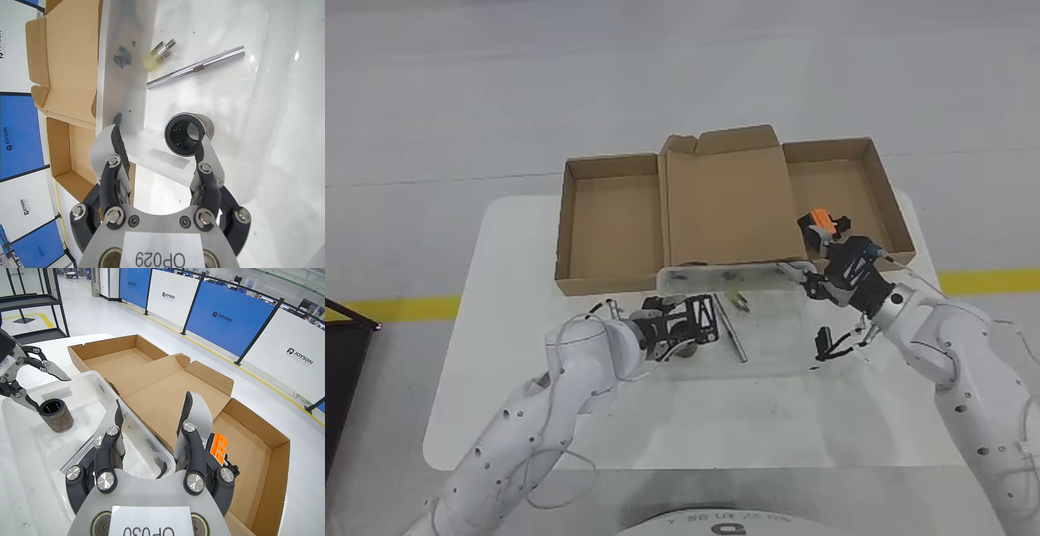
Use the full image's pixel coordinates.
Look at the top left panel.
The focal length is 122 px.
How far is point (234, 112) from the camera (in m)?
0.169
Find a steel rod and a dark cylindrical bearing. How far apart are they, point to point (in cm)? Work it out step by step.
Steel rod: at (195, 68), depth ~ 17.9 cm
Dark cylindrical bearing: at (188, 134), depth ~ 19.8 cm
Offset in the image plane ~ 9.9 cm
Depth offset = 19.8 - 17.9 = 1.9 cm
Total distance = sqrt(offset in the image plane**2 + depth offset**2) = sqrt(9.9**2 + 1.9**2) = 10.1 cm
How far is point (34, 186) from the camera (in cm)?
210.9
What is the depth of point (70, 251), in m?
2.778
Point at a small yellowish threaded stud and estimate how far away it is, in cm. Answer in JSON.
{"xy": [157, 57], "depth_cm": 19.7}
